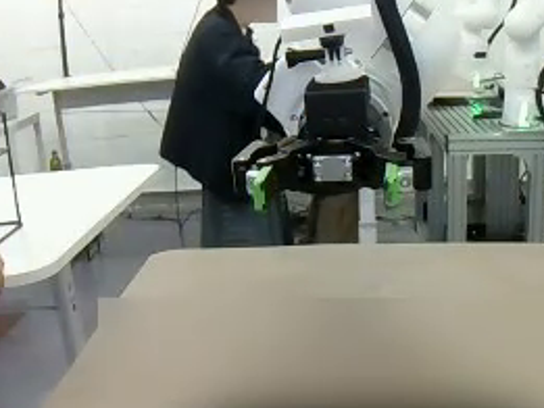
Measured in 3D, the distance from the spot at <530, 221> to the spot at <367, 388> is 1973 mm.
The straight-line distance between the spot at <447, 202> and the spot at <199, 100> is 944 mm.
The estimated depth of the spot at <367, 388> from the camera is 565 mm.
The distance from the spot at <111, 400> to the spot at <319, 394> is 166 mm.
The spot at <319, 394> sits 561 mm from the camera.
